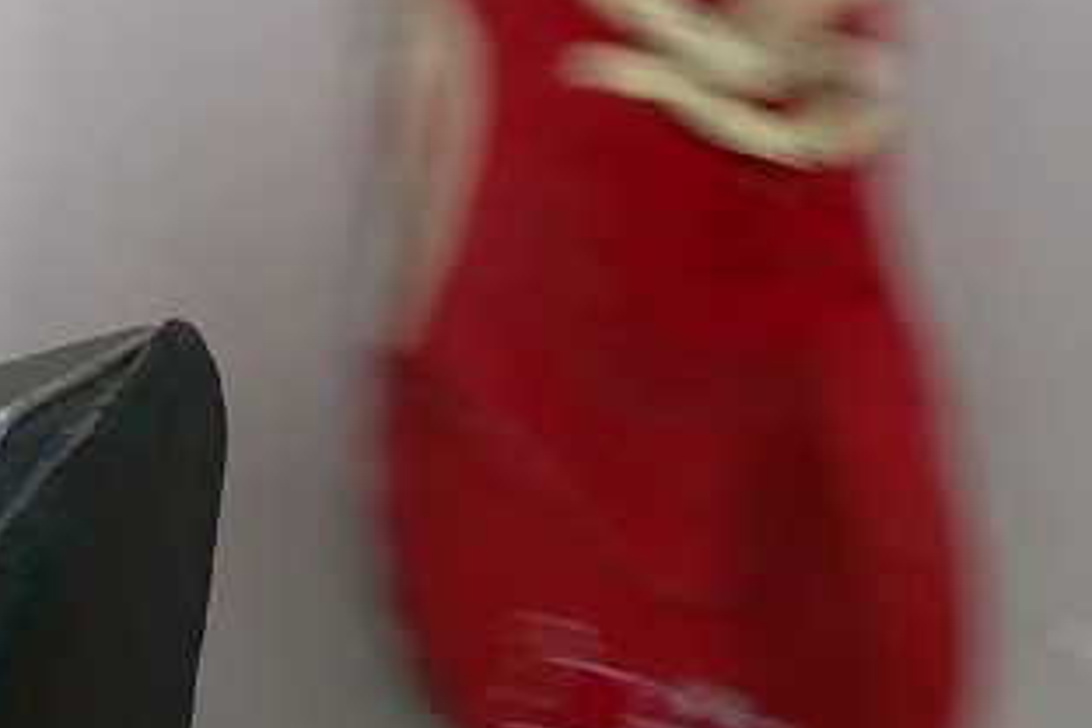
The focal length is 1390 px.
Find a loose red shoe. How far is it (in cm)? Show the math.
Position in the image: (666, 337)
Edge pixels: (371, 280), (879, 227)
Apparent span = sqrt((879 - 371)^2 + (280 - 227)^2) = 511 px
Actual span ≈ 6.2 cm
Depth = focal length * actual span / apparent span = 1390 * 6.2 / 511 = 16.9 cm
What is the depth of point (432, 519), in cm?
15.7
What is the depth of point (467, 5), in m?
0.177
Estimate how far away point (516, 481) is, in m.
0.157
